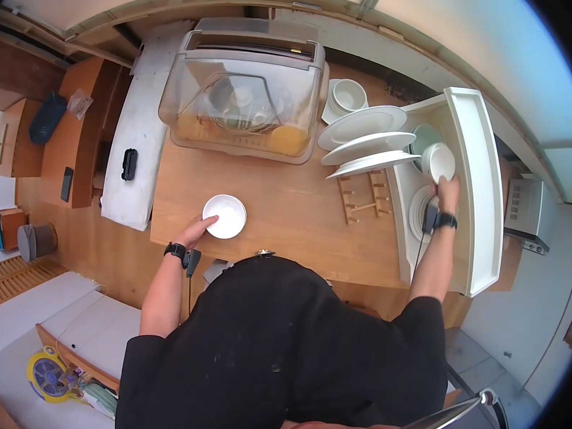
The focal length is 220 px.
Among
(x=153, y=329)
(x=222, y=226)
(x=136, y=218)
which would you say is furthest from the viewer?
(x=136, y=218)

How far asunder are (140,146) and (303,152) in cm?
55.0

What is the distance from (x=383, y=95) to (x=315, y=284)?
2.112 feet

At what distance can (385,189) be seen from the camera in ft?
2.15

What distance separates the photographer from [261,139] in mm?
576

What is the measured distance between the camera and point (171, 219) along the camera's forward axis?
24.51 inches

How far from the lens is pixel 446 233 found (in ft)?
1.36

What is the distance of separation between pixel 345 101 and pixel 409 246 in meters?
0.50

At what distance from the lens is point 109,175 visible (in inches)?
24.45

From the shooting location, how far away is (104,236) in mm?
1370

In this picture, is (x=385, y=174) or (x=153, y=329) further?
(x=385, y=174)

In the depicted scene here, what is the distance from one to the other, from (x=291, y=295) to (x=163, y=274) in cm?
26.4

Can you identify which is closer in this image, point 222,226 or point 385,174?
point 222,226

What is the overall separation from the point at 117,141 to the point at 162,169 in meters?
0.27

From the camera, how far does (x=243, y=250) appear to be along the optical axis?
65.7cm

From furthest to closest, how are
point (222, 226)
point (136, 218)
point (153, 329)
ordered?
point (136, 218)
point (222, 226)
point (153, 329)

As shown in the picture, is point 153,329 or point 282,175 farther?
point 282,175

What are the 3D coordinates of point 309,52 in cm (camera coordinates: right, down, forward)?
(5.9, -33.7, 37.0)

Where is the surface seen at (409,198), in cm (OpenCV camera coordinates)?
(41.1, -5.3, 65.2)

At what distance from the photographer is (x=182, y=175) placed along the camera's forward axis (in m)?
0.60

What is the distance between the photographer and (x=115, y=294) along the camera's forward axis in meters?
1.44

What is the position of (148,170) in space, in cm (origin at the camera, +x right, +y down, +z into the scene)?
(-45.4, -15.1, 62.3)

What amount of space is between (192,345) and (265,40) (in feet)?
1.81
